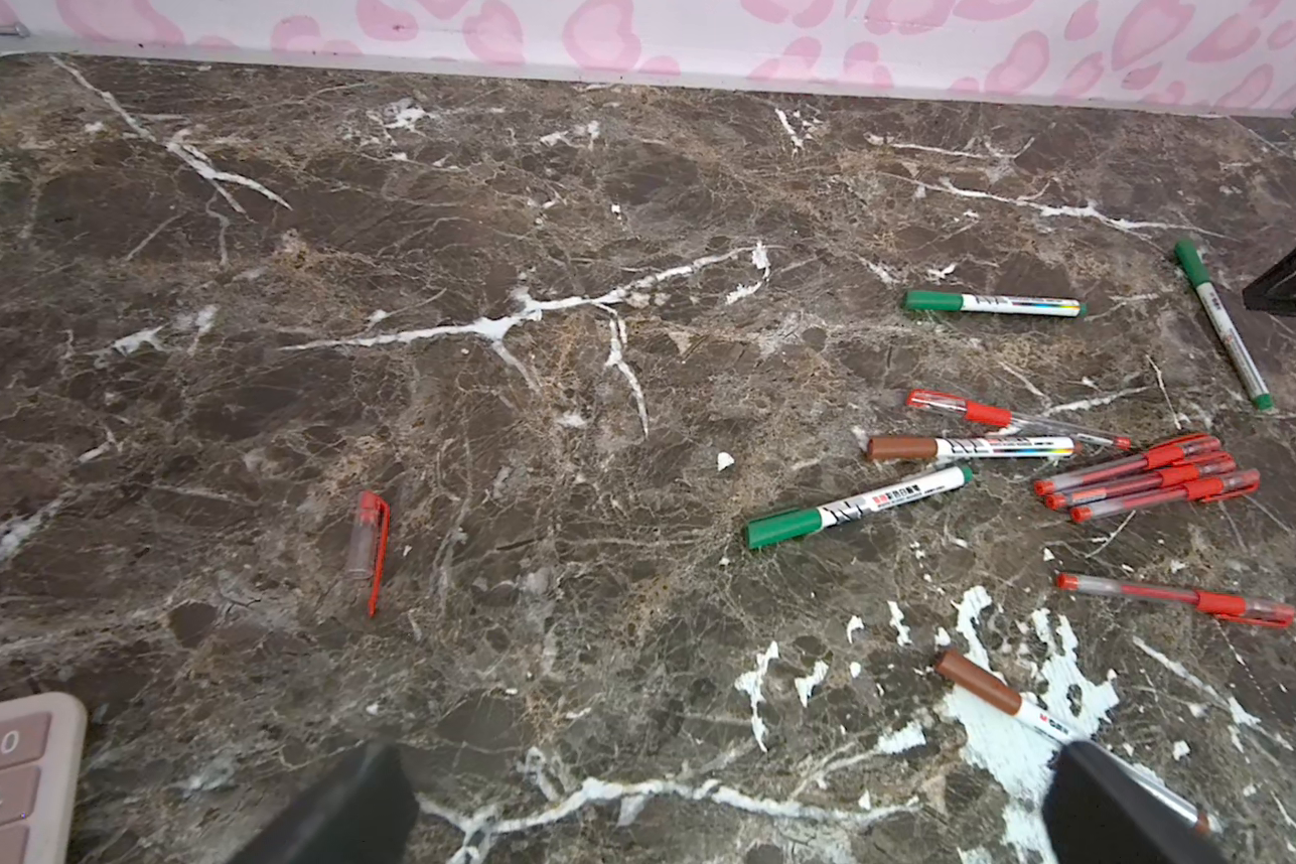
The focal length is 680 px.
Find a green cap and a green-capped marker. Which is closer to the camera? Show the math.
Green cap: at (789, 525), depth ≈ 34.2 cm
Green-capped marker: at (1185, 248), depth ≈ 53.8 cm
Compare the depths: 34.2 < 53.8
Closer to the camera: green cap
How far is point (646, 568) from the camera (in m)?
0.326
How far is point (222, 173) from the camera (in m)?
0.379
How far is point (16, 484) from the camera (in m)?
0.282
